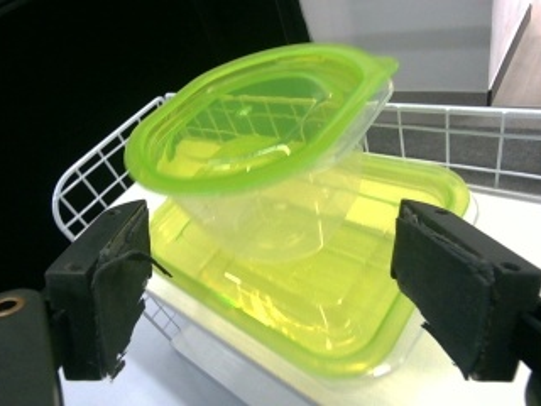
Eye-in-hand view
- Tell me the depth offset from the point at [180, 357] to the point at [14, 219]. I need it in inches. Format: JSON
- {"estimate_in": 22}
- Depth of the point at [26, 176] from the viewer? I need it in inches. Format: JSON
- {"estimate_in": 39}
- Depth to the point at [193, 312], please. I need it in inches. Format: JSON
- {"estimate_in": 9}
